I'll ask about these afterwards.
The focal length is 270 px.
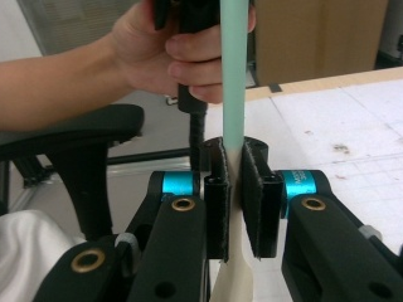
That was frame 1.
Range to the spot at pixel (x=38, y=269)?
27.3 cm.
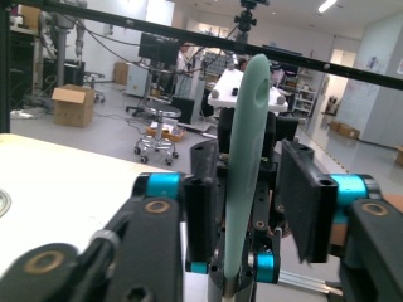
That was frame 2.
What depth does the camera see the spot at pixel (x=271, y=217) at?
The camera is 17.9 cm from the spot at pixel (x=271, y=217).
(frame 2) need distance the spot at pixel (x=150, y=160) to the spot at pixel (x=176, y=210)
Roughly 231.8 cm in a straight line.
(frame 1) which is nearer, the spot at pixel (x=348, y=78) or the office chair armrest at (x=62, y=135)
the office chair armrest at (x=62, y=135)
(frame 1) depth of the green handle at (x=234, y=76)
About 9.4 cm.
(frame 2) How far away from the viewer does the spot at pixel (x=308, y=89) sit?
It's about 442.7 cm away.
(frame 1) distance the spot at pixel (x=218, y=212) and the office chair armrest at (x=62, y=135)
About 35.9 cm apart.
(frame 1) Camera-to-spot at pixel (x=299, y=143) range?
It's roughly 35.5 cm from the lens.
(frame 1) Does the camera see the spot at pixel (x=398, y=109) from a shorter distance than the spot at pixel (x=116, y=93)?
no
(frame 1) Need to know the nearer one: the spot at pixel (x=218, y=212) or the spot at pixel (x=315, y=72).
The spot at pixel (x=218, y=212) is in front.
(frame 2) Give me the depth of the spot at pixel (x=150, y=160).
The depth is 234.8 cm.
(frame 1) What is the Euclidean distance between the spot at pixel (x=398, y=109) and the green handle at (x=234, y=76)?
approx 40.1 cm
